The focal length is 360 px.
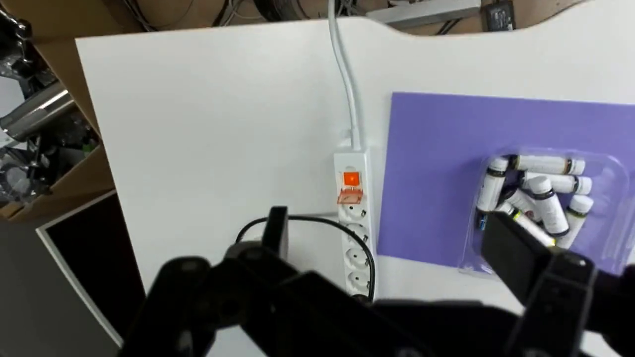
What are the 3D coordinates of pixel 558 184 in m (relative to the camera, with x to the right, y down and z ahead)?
(0.293, 0.005, 0.446)

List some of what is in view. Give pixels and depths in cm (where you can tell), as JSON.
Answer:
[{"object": "small red-orange switch", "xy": [351, 179], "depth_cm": 51.2}, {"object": "white extension cord", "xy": [352, 159]}]

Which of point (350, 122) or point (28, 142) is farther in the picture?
point (28, 142)

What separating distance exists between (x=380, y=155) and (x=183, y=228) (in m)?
0.391

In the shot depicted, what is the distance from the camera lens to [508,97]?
455 mm

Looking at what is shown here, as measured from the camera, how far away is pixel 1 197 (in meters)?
1.054

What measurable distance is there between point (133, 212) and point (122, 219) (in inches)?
25.34

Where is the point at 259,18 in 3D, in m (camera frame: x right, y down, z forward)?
(-0.204, -0.552, 1.241)

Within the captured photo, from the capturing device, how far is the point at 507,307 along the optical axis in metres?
0.562

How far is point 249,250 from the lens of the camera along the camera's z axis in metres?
0.116

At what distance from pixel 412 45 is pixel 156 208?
1.714 ft

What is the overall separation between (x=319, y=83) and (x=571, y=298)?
1.506ft

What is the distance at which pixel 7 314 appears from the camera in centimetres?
107.5

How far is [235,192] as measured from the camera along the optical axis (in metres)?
0.616

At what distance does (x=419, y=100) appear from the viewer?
48.6cm

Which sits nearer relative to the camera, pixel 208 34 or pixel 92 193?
pixel 208 34

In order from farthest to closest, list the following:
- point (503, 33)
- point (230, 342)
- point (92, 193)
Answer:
point (92, 193) > point (230, 342) > point (503, 33)

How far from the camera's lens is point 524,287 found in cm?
13.1
